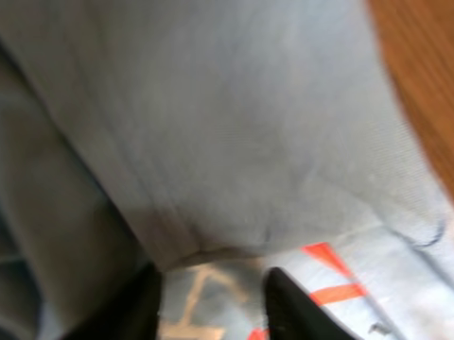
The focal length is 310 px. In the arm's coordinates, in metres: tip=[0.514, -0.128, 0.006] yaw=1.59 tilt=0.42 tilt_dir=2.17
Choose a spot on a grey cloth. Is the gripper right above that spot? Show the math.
Grey cloth: pixel (218, 102)
Going straight down, the gripper lands at: (206, 269)
Offset right in the image ≈ 0.003 m
Offset up in the image ≈ 0.054 m
Image right, in the arm's axes = (cos(yaw), sin(yaw)) = (cos(1.59), sin(1.59)) = (-0.019, 1.000)
Image up, in the arm's axes = (-sin(yaw), cos(yaw)) = (-1.000, -0.019)
Move = offset right × image right + offset up × image up = 0.003 × (-0.019, 1.000) + 0.054 × (-1.000, -0.019) = (-0.054, 0.002) m
Target = tip + move = (0.514, -0.128) + (-0.054, 0.002) = (0.460, -0.126) m
Distance to move = √((-0.054)² + 0.002²) = 0.054 m
Lined up (within 0.02 m)? 0.054 ≥ 0.02, so no
